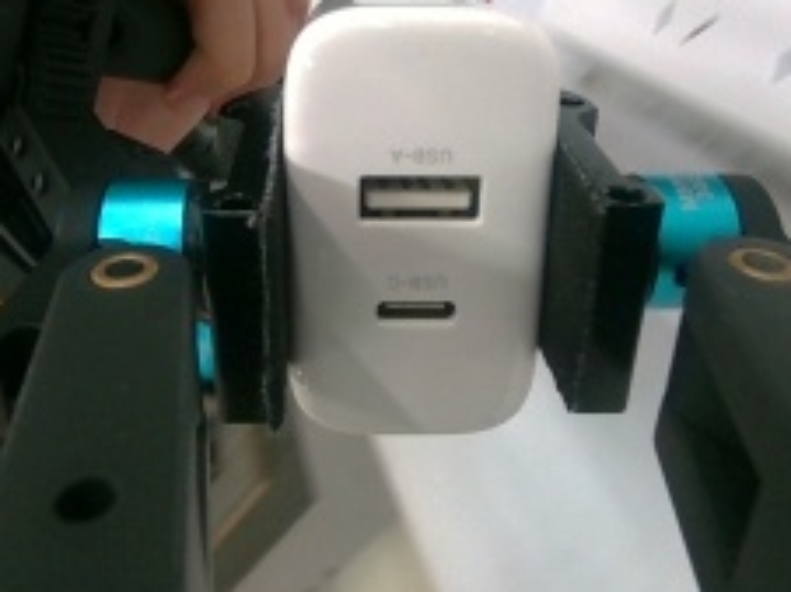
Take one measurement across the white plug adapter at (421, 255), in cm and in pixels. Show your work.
Physical size ≈ 5.6 cm
Edges: (421, 1), (421, 432)
Size in pixels = 432 - 1 = 431 px
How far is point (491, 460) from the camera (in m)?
0.219
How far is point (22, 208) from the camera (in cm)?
15.5
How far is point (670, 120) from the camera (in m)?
0.221
